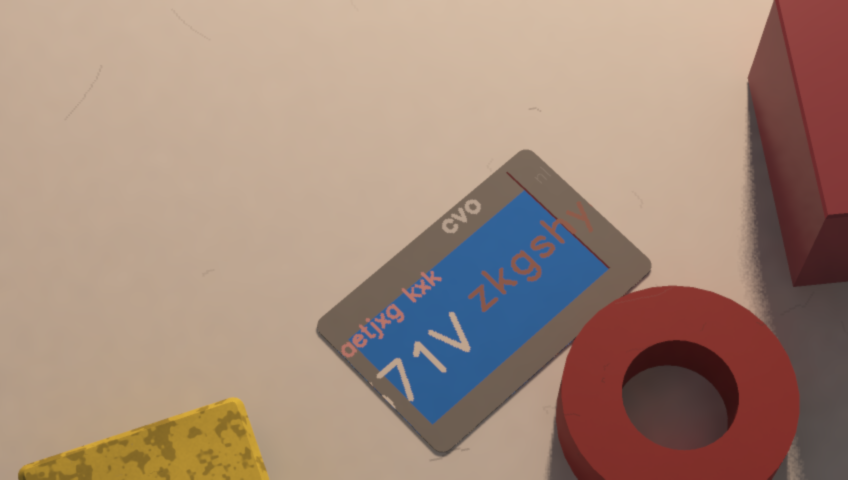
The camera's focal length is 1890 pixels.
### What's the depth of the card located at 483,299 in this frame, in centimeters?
54.6 centimeters.

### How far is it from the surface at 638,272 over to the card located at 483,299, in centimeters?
It's about 4.6 centimeters.

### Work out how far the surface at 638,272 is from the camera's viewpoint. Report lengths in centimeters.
Its depth is about 55.0 centimeters.

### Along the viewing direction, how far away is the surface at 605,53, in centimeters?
About 58.3 centimeters.

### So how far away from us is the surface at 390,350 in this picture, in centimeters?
Somewhere near 53.9 centimeters.

